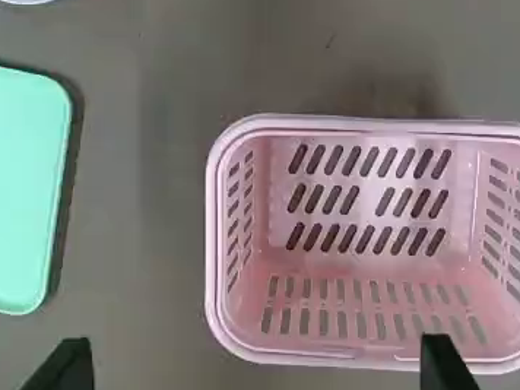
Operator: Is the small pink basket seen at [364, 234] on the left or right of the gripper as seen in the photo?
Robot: Right
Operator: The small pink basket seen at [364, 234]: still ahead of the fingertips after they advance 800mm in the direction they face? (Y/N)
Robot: N
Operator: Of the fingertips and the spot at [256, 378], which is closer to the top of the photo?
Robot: The fingertips
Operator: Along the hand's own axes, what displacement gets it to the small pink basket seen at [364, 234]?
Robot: Right 82mm, down 93mm and forward 428mm
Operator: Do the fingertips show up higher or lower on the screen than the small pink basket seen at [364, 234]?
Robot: Lower
